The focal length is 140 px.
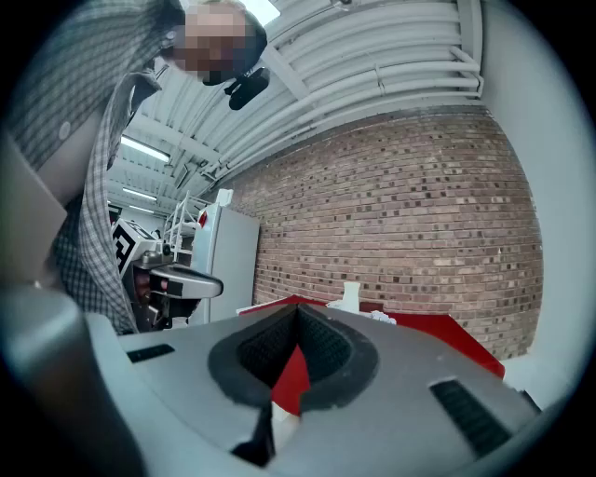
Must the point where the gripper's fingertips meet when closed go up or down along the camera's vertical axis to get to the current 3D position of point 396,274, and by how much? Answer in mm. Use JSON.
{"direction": "down", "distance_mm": 197}

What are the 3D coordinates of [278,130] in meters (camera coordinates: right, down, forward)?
(-0.211, -1.234, 1.392)

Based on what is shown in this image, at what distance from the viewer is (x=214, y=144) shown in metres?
1.992

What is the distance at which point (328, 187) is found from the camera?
123.8 cm

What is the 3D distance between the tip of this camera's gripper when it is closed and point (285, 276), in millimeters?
1288

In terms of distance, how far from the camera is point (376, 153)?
1017 mm

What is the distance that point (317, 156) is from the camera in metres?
1.372

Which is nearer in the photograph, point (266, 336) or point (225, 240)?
point (266, 336)

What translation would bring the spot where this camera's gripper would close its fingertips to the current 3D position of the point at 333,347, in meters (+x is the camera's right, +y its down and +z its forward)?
(0.026, 0.004, -0.045)

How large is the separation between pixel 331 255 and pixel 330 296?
1.089ft

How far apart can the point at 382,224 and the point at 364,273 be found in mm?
384

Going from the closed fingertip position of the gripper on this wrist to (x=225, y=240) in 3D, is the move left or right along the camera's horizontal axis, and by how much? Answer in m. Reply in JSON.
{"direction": "left", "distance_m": 0.658}

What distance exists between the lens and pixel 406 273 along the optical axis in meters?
0.790

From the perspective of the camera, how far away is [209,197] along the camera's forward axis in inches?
115.01

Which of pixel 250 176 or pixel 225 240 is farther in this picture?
pixel 250 176

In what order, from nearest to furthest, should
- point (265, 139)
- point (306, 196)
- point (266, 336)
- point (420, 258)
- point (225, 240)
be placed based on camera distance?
point (266, 336) → point (420, 258) → point (225, 240) → point (306, 196) → point (265, 139)

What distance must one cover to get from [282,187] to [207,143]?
5.911 feet

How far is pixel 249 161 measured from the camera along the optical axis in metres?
2.094

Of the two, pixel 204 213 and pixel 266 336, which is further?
pixel 204 213

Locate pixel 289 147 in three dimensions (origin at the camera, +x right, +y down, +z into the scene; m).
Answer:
(-0.105, -1.174, 1.652)

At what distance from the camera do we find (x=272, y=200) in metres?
1.635

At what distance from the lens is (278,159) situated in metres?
1.722

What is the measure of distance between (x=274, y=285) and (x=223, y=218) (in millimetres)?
827

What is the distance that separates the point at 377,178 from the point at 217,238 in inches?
57.07

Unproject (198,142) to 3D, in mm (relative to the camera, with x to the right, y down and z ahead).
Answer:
(-1698, -1653, 1861)

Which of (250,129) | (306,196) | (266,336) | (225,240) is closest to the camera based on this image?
(266,336)

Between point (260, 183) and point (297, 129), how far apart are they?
842 millimetres
